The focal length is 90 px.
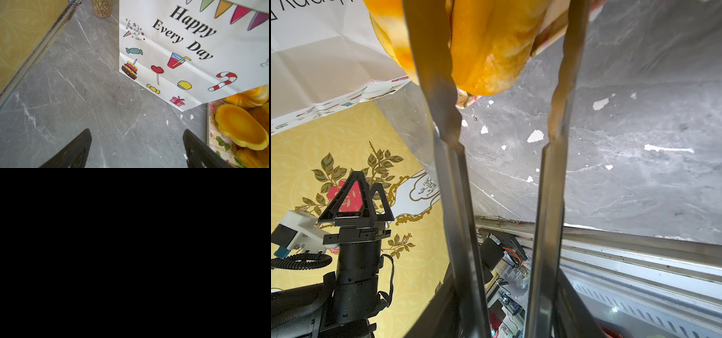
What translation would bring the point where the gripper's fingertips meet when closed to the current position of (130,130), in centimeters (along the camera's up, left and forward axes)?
(-6.0, 1.1, 13.1)

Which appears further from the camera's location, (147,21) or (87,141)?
(147,21)

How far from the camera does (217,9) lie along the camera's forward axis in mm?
88

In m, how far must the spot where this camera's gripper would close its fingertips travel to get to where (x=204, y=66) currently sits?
0.127

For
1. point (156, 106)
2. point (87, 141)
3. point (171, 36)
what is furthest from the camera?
point (156, 106)

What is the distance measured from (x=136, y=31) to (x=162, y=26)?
0.046 metres

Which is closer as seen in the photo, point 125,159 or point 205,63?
point 205,63

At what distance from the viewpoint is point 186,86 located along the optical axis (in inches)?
7.12

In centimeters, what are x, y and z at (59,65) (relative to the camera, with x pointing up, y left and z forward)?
(4.4, 21.7, 26.9)

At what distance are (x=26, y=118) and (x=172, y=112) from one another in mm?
347

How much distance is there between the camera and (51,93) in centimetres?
23.7

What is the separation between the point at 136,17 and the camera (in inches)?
5.40

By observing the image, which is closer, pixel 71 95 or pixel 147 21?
pixel 147 21

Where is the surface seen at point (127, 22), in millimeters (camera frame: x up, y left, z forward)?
(88, 12, 149)

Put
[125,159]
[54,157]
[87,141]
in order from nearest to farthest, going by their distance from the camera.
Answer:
[54,157] < [87,141] < [125,159]

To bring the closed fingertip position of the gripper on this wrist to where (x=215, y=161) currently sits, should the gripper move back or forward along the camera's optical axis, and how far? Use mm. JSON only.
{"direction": "back", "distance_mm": 37}

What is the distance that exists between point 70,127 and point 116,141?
0.109 m

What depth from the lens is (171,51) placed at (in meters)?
0.145

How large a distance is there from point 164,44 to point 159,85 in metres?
0.103

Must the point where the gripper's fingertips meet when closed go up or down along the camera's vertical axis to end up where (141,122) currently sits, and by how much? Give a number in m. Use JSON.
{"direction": "down", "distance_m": 0.045}

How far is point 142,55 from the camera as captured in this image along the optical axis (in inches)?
7.31

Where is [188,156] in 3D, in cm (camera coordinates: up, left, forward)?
(-6.6, -4.9, 8.7)

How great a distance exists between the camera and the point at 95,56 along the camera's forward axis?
29.1cm

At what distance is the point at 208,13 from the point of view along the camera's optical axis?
9.3 cm

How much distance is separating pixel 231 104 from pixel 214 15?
26.7 cm

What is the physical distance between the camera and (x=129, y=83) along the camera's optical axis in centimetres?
27.1

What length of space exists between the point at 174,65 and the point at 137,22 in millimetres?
87
